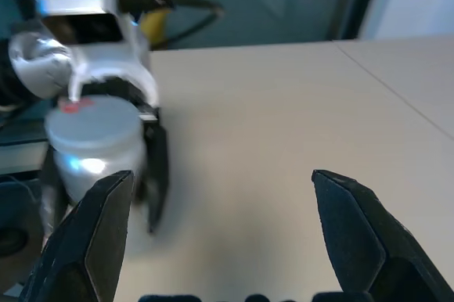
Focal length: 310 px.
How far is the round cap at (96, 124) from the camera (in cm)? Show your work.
True size ≈ 5.5 cm
Endpoints: (49, 138), (138, 112)
Size in the image = √((138 - 49)² + (138 - 112)²) = 93 px
Depth = focal length × true size / size in the image = 310 × 5.5 / 93 = 18.3 cm
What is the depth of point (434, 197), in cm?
38.4
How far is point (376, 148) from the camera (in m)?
0.460
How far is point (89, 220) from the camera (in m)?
0.090
